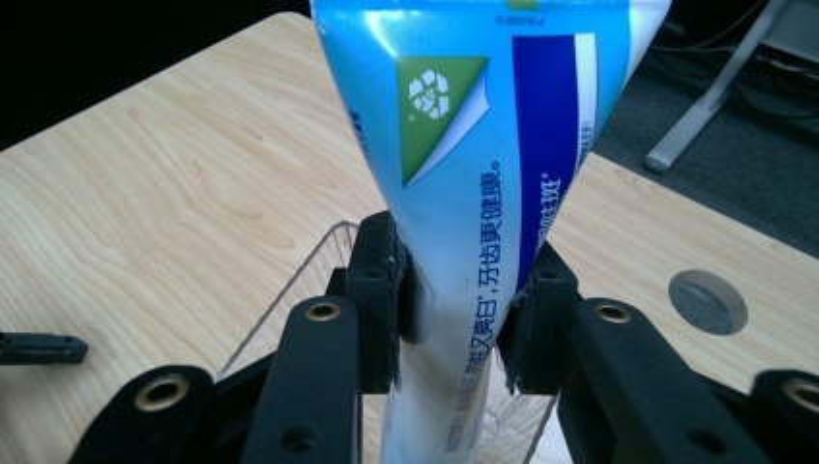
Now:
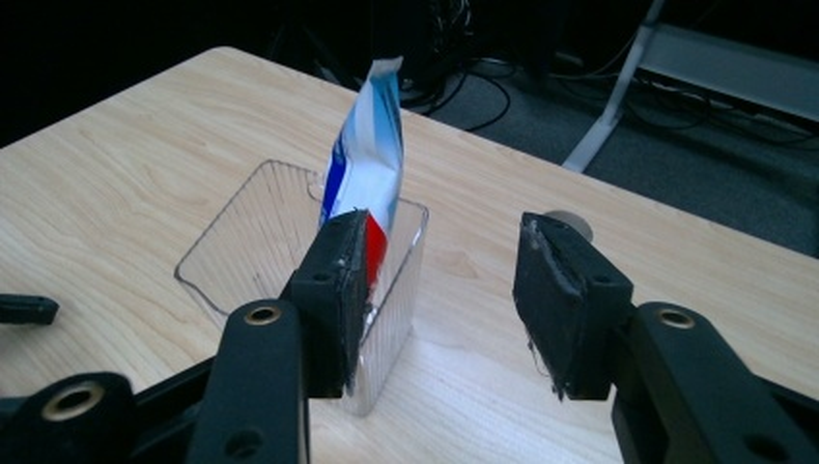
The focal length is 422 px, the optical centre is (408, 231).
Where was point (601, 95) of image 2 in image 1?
[702, 73]
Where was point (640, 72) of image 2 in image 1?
[760, 48]
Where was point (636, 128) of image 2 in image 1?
[741, 114]
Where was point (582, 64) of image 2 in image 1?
[683, 33]
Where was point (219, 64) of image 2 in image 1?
[283, 34]
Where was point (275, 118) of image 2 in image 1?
[343, 109]
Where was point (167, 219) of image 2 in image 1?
[214, 235]
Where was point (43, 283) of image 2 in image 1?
[77, 306]
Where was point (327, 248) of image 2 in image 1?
on the gripper
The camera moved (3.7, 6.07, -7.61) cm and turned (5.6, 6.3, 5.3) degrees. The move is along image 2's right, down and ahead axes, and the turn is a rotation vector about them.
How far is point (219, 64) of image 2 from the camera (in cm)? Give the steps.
Match in image 1: (283, 34)
Lens distortion: small
Corrected for the turn = (283, 34) rotated by (-5.6, -6.3, -5.3) degrees = (221, 90)
Disparity in y = 90 - 64 = 26 px
Pixels from centre = 90 - 231 = -141 px
Depth = (focal length · move down - pixels from centre · move ahead) / disparity = (422 · 6.07 - (-141) · (-7.61)) / 26 = (2561.54 - 1073.01) / 26 = 1488.53 / 26 = 57.3 cm
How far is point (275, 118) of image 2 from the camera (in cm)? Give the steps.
Match in image 1: (343, 109)
Lens distortion: small
Corrected for the turn = (343, 109) rotated by (-5.6, -6.3, -5.3) degrees = (287, 159)
Disparity in y = 159 - 118 = 41 px
Pixels from centre = 159 - 231 = -72 px
Depth = (focal length · move down - pixels from centre · move ahead) / disparity = (422 · 6.07 - (-72) · (-7.61)) / 41 = (2561.54 - 547.92) / 41 = 2013.62 / 41 = 49.1 cm
